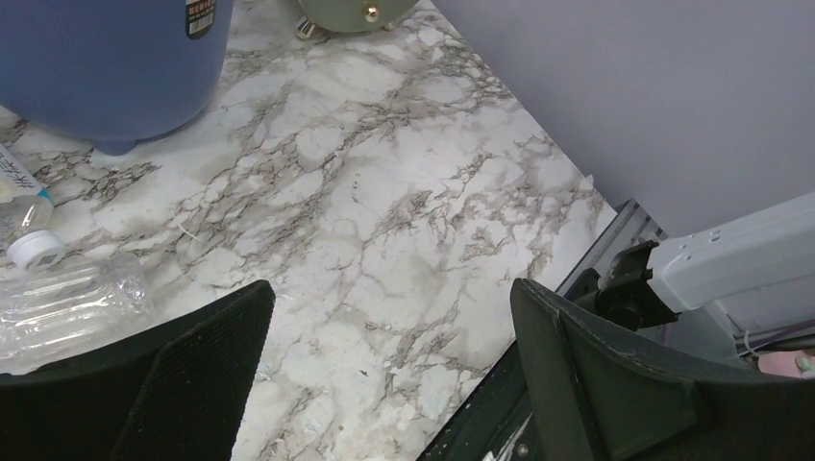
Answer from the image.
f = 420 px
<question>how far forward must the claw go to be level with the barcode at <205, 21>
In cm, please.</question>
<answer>It's 24.8 centimeters.</answer>
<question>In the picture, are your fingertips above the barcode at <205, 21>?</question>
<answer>No.</answer>
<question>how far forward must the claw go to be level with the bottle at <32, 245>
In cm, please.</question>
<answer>It's 10.8 centimeters.</answer>
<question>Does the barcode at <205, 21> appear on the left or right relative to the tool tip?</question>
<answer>Left, as far as I can tell.</answer>
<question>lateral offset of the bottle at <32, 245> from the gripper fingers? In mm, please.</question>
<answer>About 267 millimeters to the left.</answer>
